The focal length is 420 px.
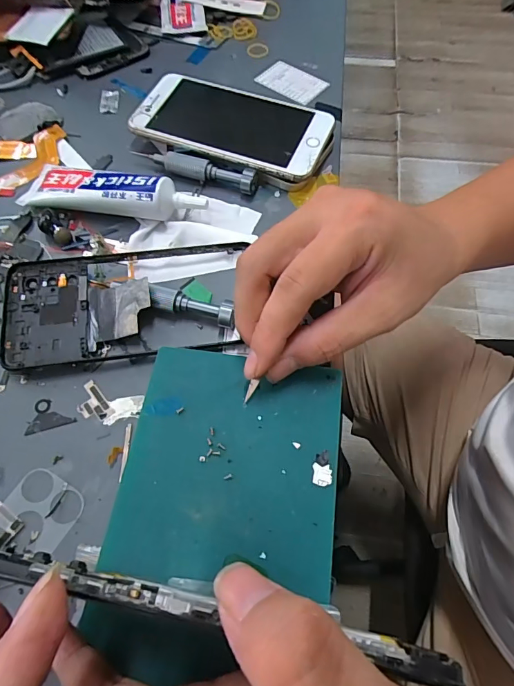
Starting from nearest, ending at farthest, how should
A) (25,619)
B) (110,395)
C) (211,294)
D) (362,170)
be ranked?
(25,619)
(110,395)
(211,294)
(362,170)

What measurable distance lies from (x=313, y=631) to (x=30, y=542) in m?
0.172

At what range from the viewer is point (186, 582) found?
186 millimetres

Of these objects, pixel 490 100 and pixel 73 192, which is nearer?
pixel 73 192

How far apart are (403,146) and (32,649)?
163.0cm

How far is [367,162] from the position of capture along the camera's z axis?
1417 millimetres

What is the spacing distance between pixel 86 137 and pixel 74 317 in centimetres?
18.8

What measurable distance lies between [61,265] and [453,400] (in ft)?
1.384

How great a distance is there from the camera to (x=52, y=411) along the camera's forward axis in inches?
9.60

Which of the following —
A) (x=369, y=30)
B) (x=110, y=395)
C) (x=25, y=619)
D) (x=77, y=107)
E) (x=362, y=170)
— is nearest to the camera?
(x=25, y=619)

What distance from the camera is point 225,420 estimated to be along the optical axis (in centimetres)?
22.5

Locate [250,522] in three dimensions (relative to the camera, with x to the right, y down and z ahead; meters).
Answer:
(-0.003, 0.086, 0.201)

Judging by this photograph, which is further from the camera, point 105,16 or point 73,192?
point 105,16

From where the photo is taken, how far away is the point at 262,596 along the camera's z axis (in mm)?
116

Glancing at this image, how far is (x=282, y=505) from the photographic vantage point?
0.205 meters

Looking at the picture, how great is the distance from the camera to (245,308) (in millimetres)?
218

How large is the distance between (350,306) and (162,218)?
6.40 inches

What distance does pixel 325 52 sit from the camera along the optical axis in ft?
1.342

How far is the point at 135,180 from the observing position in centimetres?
29.7

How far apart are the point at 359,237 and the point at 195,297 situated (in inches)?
4.82

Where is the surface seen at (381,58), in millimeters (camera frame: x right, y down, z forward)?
(518, -1188, 1745)

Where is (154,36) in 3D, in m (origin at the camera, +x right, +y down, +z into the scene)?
(-0.105, -0.314, 0.429)

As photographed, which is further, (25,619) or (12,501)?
(12,501)
